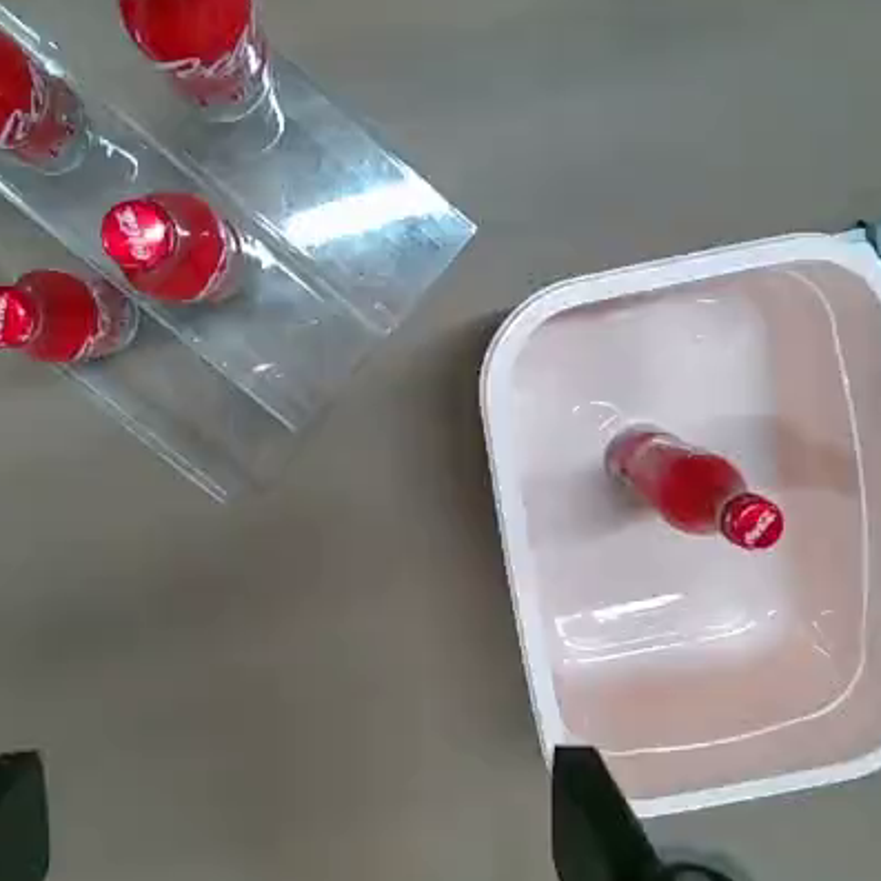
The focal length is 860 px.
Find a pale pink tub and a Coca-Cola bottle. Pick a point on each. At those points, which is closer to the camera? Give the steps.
Pale pink tub: at (728, 673), depth: about 63.1 cm
Coca-Cola bottle: at (176, 251), depth: about 33.7 cm
Comparison: 33.7 < 63.1
Answer: Coca-Cola bottle
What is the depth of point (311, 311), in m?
0.595
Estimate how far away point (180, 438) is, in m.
0.619
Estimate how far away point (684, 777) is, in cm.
55.9
